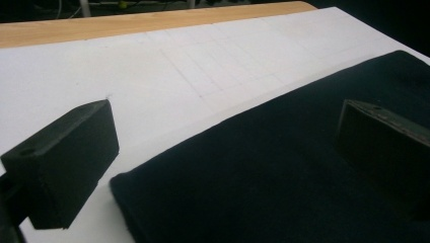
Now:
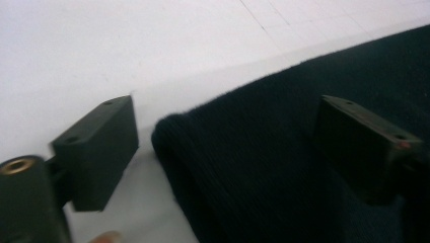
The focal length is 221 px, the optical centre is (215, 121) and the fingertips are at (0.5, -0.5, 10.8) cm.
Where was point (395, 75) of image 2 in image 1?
[297, 118]
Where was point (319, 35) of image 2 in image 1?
[246, 95]
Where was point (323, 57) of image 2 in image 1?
[244, 112]
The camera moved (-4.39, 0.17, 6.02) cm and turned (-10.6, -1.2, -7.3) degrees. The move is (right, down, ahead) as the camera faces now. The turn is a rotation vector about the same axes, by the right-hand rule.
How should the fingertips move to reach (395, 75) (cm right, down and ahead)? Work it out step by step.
Same point in image 1: (297, 118)
Lens distortion: small
Corrected for the turn = (297, 118) rotated by (10.6, 1.2, 7.3) degrees = (306, 88)
Parallax in x = 306 - 395 = -89 px
Pixels from centre = 306 - 215 = 91 px
Depth = (focal length × move right - pixels from centre × move ahead) / parallax = (221 × (-4.39) - 91 × 6.02) / (-89) = (-970.19 - 547.82) / (-89) = -1518.01 / (-89) = 17.1 cm
Right of the camera ≈ 14.1 cm
Down from the camera ≈ -3.6 cm
From the fingertips = (right, down, depth) - fingertips = (14.1, -3.6, 17.1) - (0.5, -0.5, 10.8) = (13.6, -3.1, 6.3) cm
Would the fingertips close on that exact spot? no
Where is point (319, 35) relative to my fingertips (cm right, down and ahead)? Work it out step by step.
Same point in image 1: (246, 95)
Lens distortion: small
Corrected for the turn = (246, 95) rotated by (10.6, 1.2, 7.3) degrees = (258, 57)
Parallax in x = 258 - 319 = -61 px
Pixels from centre = 258 - 215 = 43 px
Depth = (focal length × move right - pixels from centre × move ahead) / parallax = (221 × (-4.39) - 43 × 6.02) / (-61) = (-970.19 - 258.86) / (-61) = -1229.05 / (-61) = 20.1 cm
Right of the camera ≈ 9.7 cm
Down from the camera ≈ -7.9 cm
From the fingertips = (right, down, depth) - fingertips = (9.7, -7.9, 20.1) - (0.5, -0.5, 10.8) = (9.2, -7.4, 9.3) cm
Would the fingertips close on that exact spot? no
